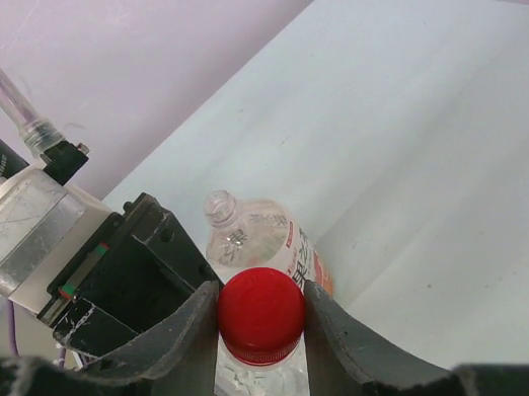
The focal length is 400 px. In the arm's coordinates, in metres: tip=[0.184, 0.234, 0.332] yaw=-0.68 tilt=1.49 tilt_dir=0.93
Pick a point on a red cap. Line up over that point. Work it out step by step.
Red cap: at (260, 308)
Going straight down, the gripper lands at: (260, 290)
Error right in the picture: about 0.005 m
Error up in the picture: about -0.013 m
Picture right, in the arm's axes = (cos(yaw), sin(yaw)) = (cos(-0.68), sin(-0.68)) = (0.778, -0.629)
Picture up, in the arm's axes = (-sin(yaw), cos(yaw)) = (0.629, 0.778)
Move = error right * picture right + error up * picture up = 0.005 * (0.778, -0.629) + (-0.013) * (0.629, 0.778) = (-0.004, -0.013) m
New position = tip + move = (0.184, 0.234) + (-0.004, -0.013) = (0.180, 0.221) m
Distance to move = sqrt((-0.004)^2 + (-0.013)^2) = 0.014 m
Lined up before moving (within 0.02 m)? 0.014 < 0.02, so yes
